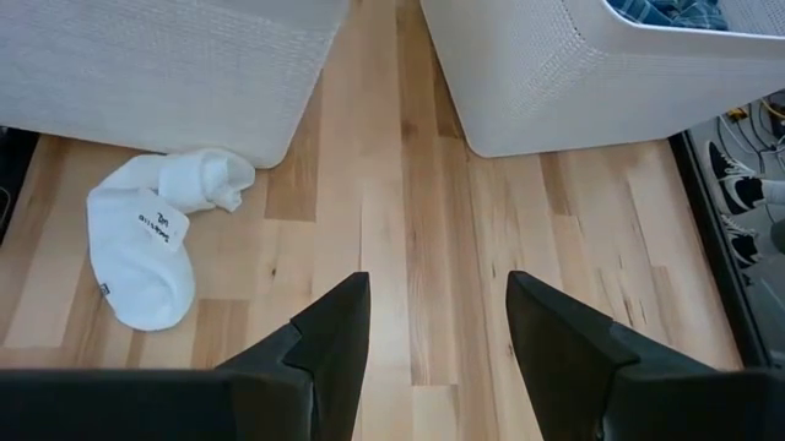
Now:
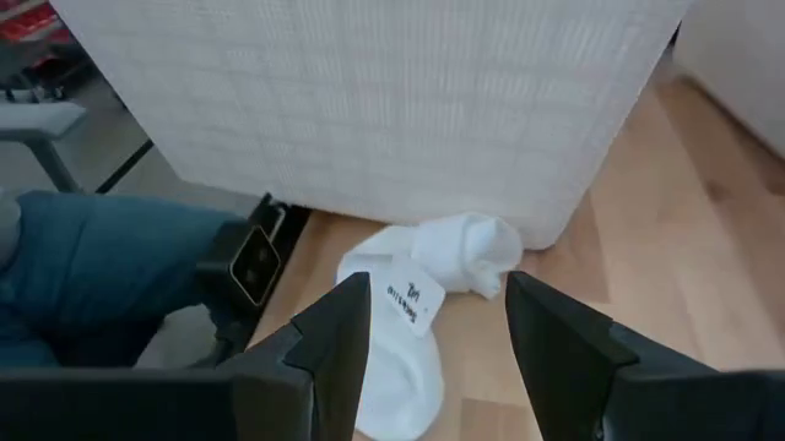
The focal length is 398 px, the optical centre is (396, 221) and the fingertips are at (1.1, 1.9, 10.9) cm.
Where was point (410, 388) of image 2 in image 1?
[168, 292]
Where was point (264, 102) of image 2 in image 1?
out of view
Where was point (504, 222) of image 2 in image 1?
[236, 156]
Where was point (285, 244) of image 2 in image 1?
[13, 170]
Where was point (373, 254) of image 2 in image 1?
[120, 188]
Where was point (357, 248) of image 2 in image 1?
[104, 182]
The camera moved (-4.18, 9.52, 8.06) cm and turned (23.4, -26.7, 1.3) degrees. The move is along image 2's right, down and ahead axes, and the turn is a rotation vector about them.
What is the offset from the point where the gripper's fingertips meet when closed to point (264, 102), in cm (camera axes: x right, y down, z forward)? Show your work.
In image 1: out of view, so can't triangulate
Depth ≈ 24.5 cm
Right of the camera = (x - centre x) · depth / focal length = (264 - 396) · 24.5 / 398 = -8.1 cm
Down from the camera = (y - centre y) · depth / focal length = (102 - 221) · 24.5 / 398 = -7.3 cm
Offset = (right, down, depth) - fingertips = (-8.1, -7.3, 24.5) - (1.1, 1.9, 10.9) = (-9.2, -9.2, 13.6) cm
If I closed now, would that point be between the fingertips? no
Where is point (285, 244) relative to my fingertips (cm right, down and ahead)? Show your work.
In image 1: (13, 170)
Lens distortion: small
With the camera's turn undone = (13, 170) rotated by (-23.4, 26.7, -1.3) degrees = (268, 336)
Shift in y = 336 - 244 = 92 px
Pixels from centre = 336 - 221 = 115 px
Depth = (focal length · move down - pixels from centre · move ahead) / shift = (398 · 9.52 - 115 · 8.06) / 92 = (3788.96 - 926.9) / 92 = 2862.06 / 92 = 31.1 cm
Right of the camera = (x - centre x) · depth / focal length = (285 - 396) · 31.1 / 398 = -8.7 cm
Down from the camera = (y - centre y) · depth / focal length = (244 - 221) · 31.1 / 398 = 1.8 cm
Offset = (right, down, depth) - fingertips = (-8.7, 1.8, 31.1) - (1.1, 1.9, 10.9) = (-9.8, -0.1, 20.2) cm
If I closed now, would that point be between the fingertips? no
